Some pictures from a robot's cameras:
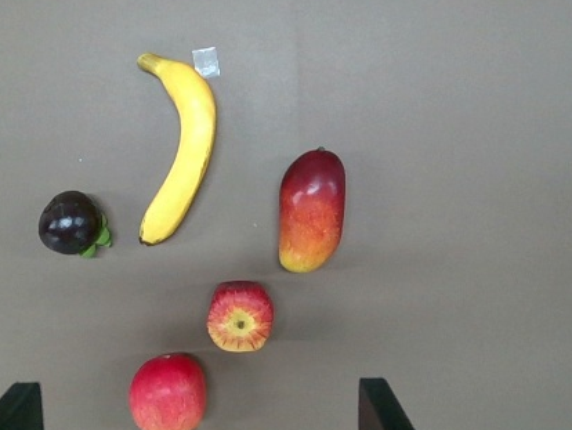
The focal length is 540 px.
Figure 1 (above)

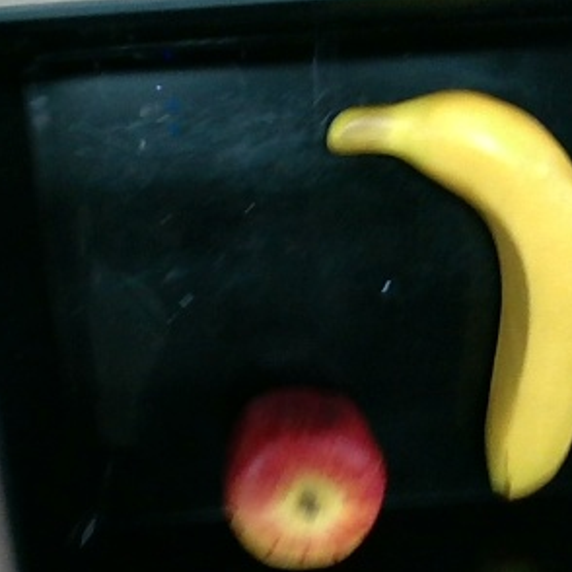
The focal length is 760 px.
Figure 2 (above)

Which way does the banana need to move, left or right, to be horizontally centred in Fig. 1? right
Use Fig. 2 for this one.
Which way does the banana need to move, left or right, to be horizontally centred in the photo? left
